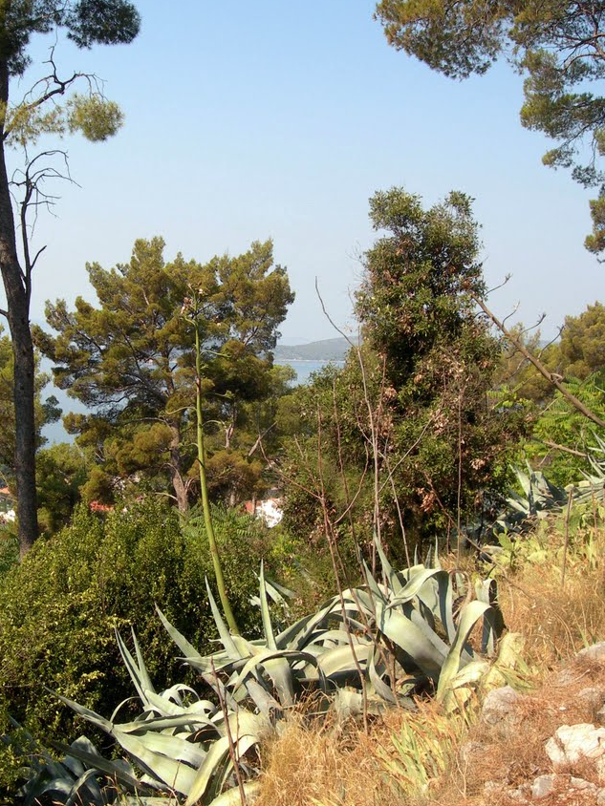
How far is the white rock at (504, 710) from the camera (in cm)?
302.5
